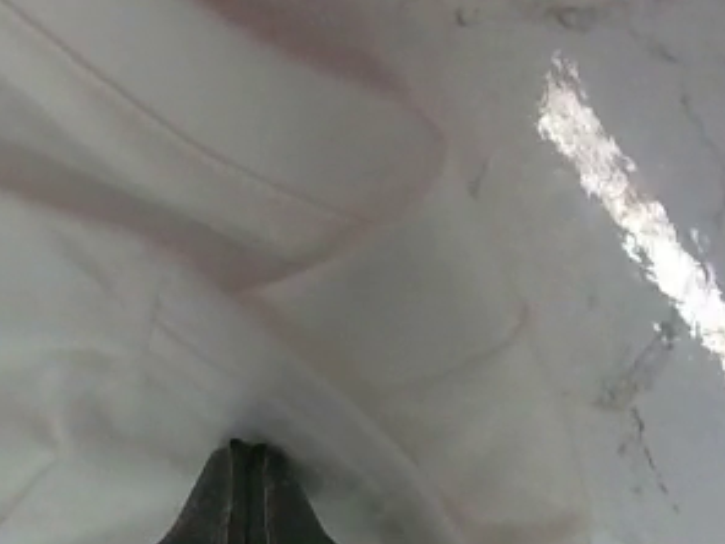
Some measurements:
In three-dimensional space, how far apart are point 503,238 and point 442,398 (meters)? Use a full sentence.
Between point 503,238 and point 442,398, the distance is 0.025 m.
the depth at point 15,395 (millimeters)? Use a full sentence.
In this image, the depth of point 15,395 is roughly 144 mm.
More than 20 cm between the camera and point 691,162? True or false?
false
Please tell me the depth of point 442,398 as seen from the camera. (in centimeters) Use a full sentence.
In this image, the depth of point 442,398 is roughly 14.5 cm.
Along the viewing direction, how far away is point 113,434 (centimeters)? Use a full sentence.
Measured from the camera, point 113,434 is 14.5 cm away.
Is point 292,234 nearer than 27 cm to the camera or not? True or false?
true
